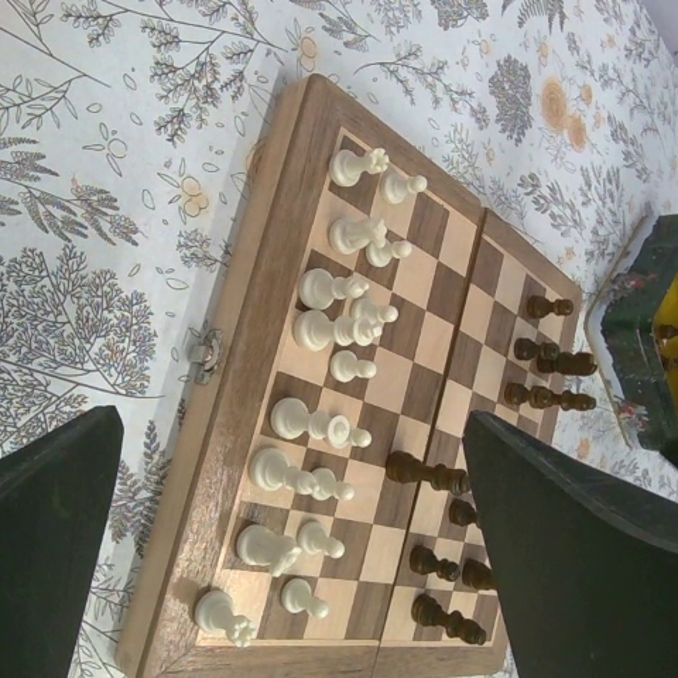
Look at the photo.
side-to-side offset of the dark pawn located at (427, 613) from fingertips
Answer:
Right: 74 millimetres
Along the gripper's pointing direction, how far is the fingertip plane from the board located at (439, 352)?
Answer:
Approx. 145 millimetres
In the direction the gripper is pointing, how far off is the dark pawn located at (427, 613)?
Answer:
Approx. 25 millimetres
